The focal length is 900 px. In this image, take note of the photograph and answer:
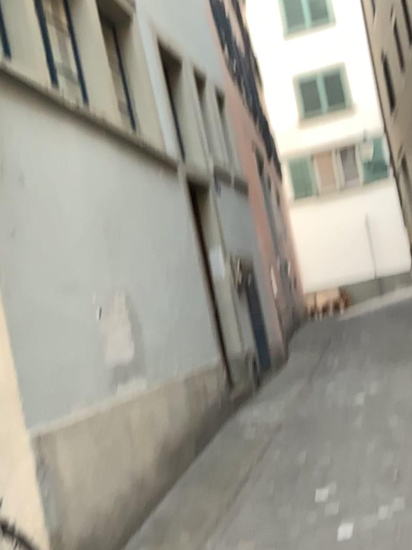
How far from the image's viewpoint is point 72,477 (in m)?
4.51

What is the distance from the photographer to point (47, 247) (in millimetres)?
4825

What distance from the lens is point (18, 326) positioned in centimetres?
428

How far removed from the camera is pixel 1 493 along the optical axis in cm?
367

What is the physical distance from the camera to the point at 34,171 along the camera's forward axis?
4840 millimetres

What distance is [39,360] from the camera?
14.5ft
